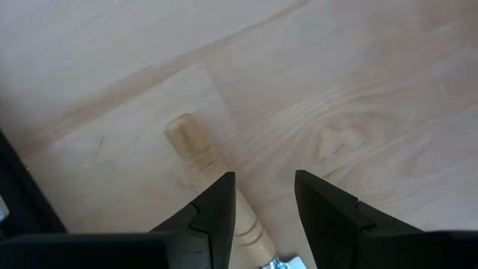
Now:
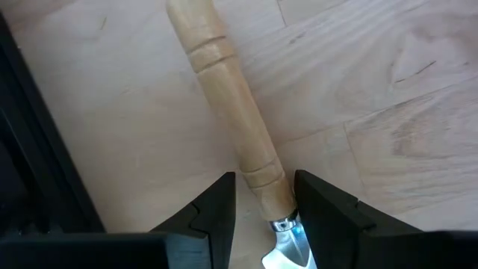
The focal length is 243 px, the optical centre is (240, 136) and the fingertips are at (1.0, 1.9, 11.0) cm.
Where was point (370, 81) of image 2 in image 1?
[305, 161]
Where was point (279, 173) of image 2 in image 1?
[260, 231]
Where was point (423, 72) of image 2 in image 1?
[338, 152]
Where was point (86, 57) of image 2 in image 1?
[86, 170]
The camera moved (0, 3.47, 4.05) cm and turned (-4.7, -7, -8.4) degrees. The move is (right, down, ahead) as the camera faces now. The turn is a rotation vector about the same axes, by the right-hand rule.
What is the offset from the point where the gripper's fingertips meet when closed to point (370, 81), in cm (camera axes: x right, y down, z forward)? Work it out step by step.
In image 1: (305, 161)
Lens distortion: small
Without the rotation = (305, 161) rotated by (4.7, 7, 8.4) degrees = (334, 153)
Disparity in y = 153 - 81 = 72 px
Pixels from centre = 153 - 136 = 17 px
Depth = (focal length · move down - pixels from centre · move ahead) / disparity = (243 · 3.47 - 17 · 4.05) / 72 = (843.21 - 68.85) / 72 = 774.36 / 72 = 10.8 cm
Right of the camera = (x - centre x) · depth / focal length = (370 - 240) · 10.8 / 243 = 5.8 cm
Down from the camera = (y - centre y) · depth / focal length = (81 - 136) · 10.8 / 243 = -2.4 cm
From the fingertips = (right, down, depth) - fingertips = (5.8, -2.4, 10.8) - (1.0, 1.9, 11.0) = (4.8, -4.3, -0.2) cm
If I closed now, would that point be between the fingertips? no
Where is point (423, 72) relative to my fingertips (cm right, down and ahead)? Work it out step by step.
In image 1: (338, 152)
Lens distortion: small
Without the rotation = (338, 152) rotated by (4.7, 7, 8.4) degrees = (372, 150)
Disparity in y = 150 - 72 = 78 px
Pixels from centre = 150 - 136 = 14 px
Depth = (focal length · move down - pixels from centre · move ahead) / disparity = (243 · 3.47 - 14 · 4.05) / 78 = (843.21 - 56.7) / 78 = 786.51 / 78 = 10.1 cm
Right of the camera = (x - centre x) · depth / focal length = (423 - 240) · 10.1 / 243 = 7.6 cm
Down from the camera = (y - centre y) · depth / focal length = (72 - 136) · 10.1 / 243 = -2.7 cm
From the fingertips = (right, down, depth) - fingertips = (7.6, -2.7, 10.1) - (1.0, 1.9, 11.0) = (6.6, -4.6, -0.9) cm
If I closed now, would that point be between the fingertips? no
